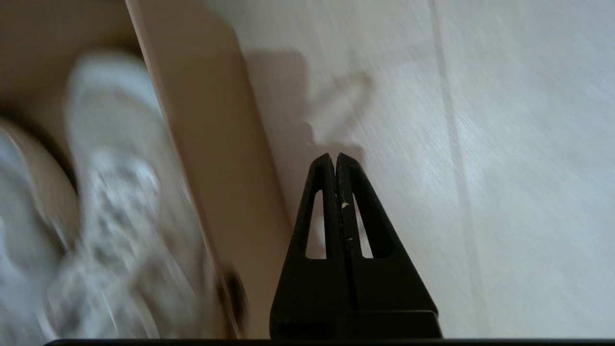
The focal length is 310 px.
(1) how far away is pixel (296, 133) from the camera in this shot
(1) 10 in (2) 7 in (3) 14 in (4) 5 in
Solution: 1
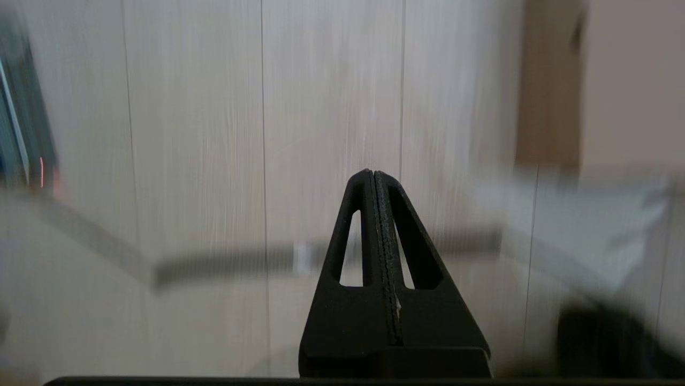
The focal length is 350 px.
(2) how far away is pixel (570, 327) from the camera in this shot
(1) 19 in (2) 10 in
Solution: 1
